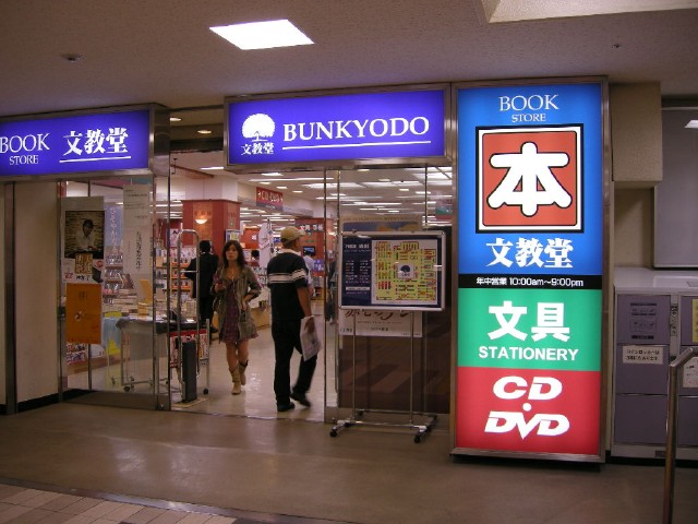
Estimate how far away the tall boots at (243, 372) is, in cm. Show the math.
Endpoints: (245, 361), (244, 386)
Physical size ≈ 27.0 cm
Size in pixels = √((245 − 244)² + (386 − 361)²) = 25 px
Focal length ≈ 720 px
Distance from the camera = focal length × physical size ÷ size in pixels = 720 × 27.0 ÷ 25 = 777.6 cm
